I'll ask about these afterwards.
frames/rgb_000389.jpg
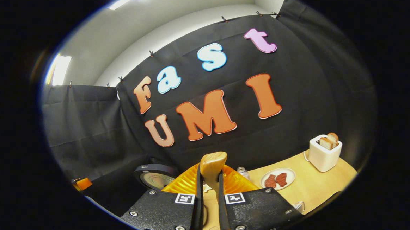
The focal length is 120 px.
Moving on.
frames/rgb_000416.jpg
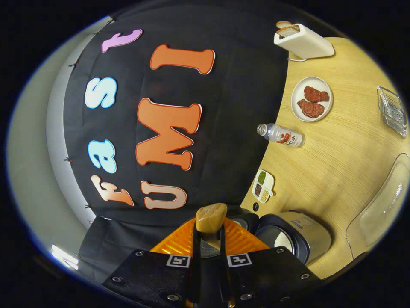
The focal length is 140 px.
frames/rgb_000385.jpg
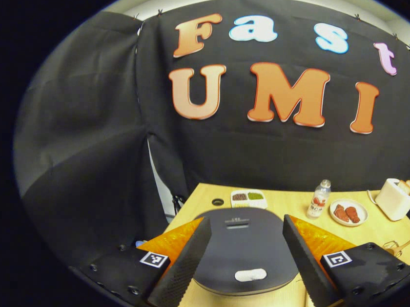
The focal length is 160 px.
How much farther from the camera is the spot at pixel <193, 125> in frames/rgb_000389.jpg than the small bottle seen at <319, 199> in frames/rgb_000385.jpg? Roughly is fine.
14 inches
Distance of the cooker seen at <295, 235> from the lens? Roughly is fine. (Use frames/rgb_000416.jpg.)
approx. 8 inches
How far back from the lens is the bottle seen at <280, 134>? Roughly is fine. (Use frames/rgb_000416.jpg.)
approx. 15 inches
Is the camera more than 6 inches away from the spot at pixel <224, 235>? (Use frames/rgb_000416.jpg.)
nope
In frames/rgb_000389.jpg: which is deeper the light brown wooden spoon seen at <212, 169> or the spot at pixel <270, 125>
the spot at pixel <270, 125>
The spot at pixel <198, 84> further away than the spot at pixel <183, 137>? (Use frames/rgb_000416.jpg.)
nope
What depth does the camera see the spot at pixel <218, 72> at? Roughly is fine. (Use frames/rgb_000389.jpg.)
approx. 26 inches
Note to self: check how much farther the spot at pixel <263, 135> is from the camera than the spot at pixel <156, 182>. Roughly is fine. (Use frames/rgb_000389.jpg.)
approx. 11 inches
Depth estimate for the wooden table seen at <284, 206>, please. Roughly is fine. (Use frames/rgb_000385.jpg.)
approx. 21 inches
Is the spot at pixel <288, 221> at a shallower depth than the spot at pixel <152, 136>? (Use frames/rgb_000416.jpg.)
yep
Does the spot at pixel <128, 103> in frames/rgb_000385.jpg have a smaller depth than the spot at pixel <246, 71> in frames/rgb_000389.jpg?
nope
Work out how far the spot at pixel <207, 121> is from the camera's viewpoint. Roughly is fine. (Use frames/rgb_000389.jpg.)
approx. 28 inches
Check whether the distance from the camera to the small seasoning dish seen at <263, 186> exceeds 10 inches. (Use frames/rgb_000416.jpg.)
yep
